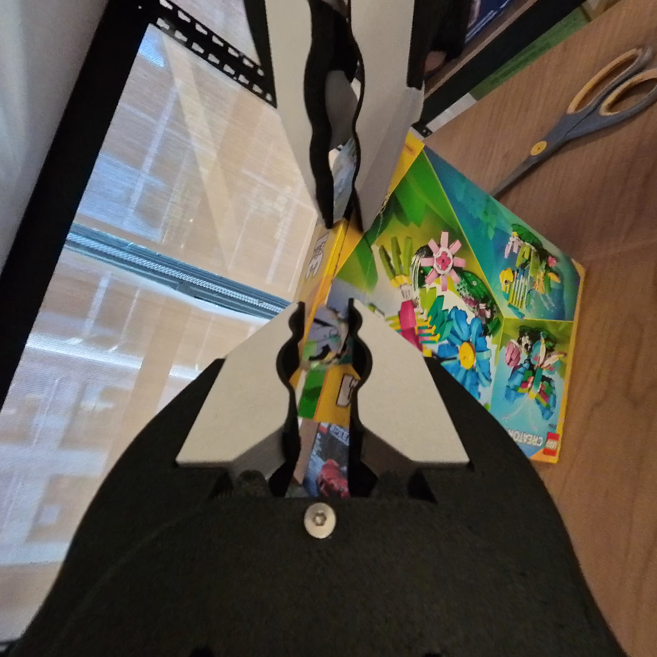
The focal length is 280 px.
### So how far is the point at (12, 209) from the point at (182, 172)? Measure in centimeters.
26.3

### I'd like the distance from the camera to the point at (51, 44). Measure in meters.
0.379

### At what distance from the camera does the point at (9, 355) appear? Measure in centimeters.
45.4

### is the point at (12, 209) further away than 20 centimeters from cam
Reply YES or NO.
YES

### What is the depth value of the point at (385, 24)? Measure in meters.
0.103

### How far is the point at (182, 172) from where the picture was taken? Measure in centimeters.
54.8

